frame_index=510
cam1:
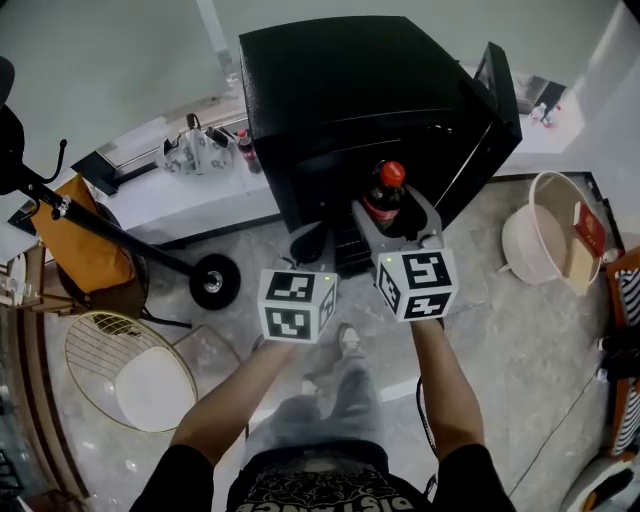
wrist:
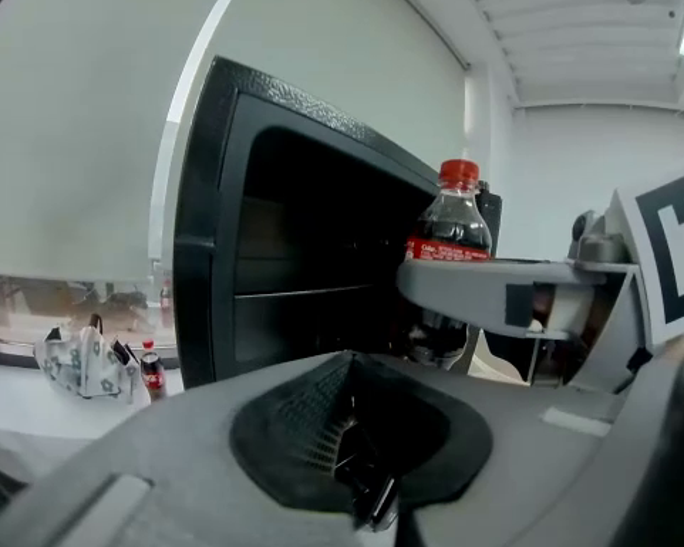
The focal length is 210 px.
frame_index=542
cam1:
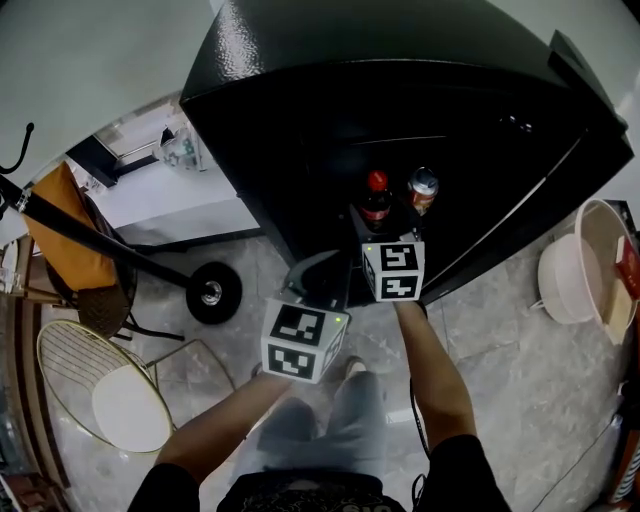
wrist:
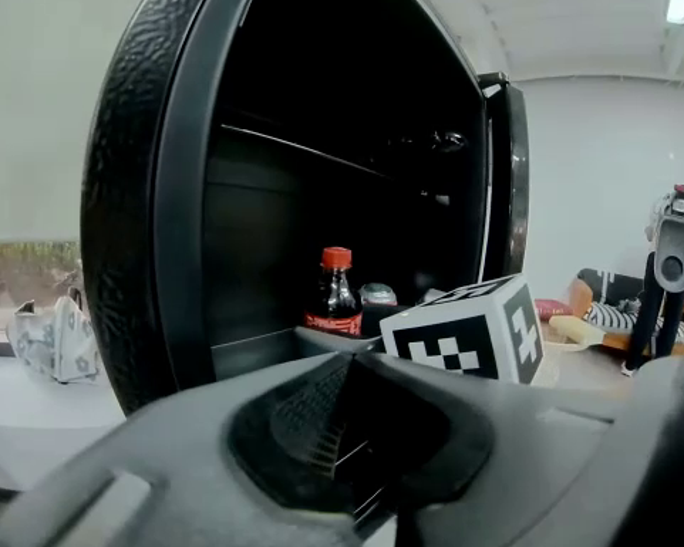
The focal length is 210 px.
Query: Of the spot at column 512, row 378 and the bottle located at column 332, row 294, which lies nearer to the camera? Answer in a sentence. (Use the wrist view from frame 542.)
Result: Of the bottle located at column 332, row 294 and the spot at column 512, row 378, the one nearer the lens is the spot at column 512, row 378.
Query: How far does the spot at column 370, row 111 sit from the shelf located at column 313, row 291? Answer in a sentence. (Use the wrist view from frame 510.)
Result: Measured point to point, the shelf located at column 313, row 291 and the spot at column 370, row 111 are 91.7 centimeters apart.
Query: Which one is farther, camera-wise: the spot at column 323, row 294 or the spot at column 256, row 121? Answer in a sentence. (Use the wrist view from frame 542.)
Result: Of the spot at column 323, row 294 and the spot at column 256, row 121, the one sitting further away is the spot at column 256, row 121.
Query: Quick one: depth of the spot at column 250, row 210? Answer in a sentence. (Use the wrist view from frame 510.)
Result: The estimated depth of the spot at column 250, row 210 from the camera is 41.4 centimeters.
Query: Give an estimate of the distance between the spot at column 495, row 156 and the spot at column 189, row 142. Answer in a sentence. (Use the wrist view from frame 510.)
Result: Going straight from the spot at column 495, row 156 to the spot at column 189, row 142 covers 205.0 centimeters.
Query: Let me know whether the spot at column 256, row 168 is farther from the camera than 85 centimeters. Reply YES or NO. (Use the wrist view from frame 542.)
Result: NO.
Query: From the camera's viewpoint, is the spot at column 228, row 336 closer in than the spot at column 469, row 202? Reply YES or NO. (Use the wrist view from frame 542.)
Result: NO.
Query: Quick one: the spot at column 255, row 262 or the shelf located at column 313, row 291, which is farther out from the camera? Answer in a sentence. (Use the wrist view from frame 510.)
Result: Between the shelf located at column 313, row 291 and the spot at column 255, row 262, the more distant from the lens is the spot at column 255, row 262.
